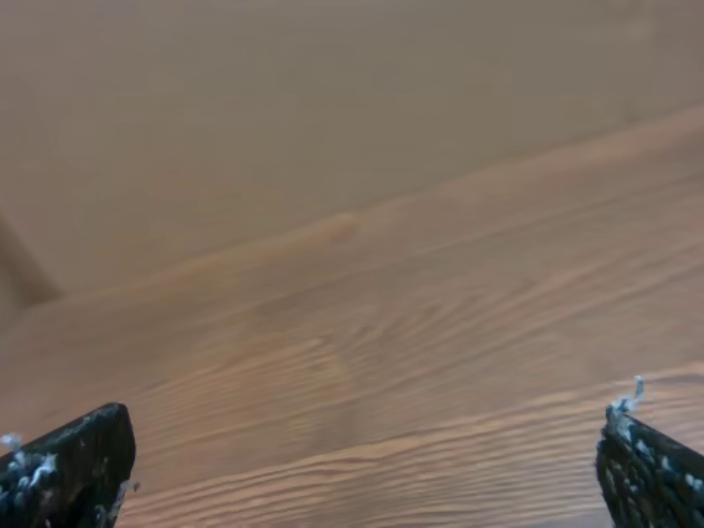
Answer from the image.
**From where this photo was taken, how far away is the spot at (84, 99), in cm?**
56.7

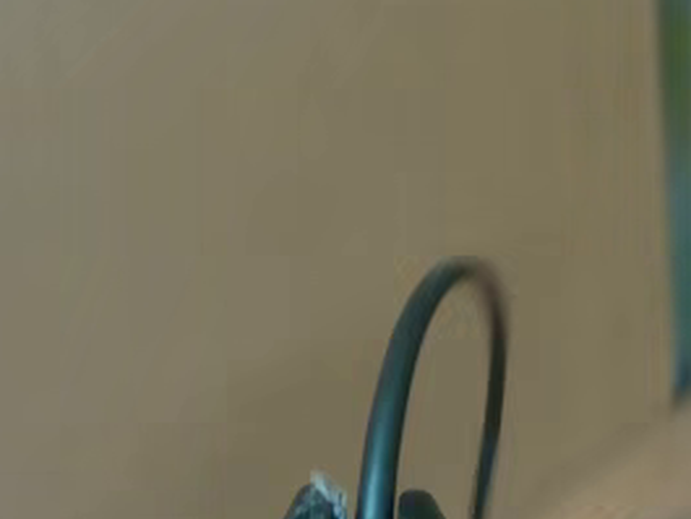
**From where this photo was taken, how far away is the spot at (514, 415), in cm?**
56.9

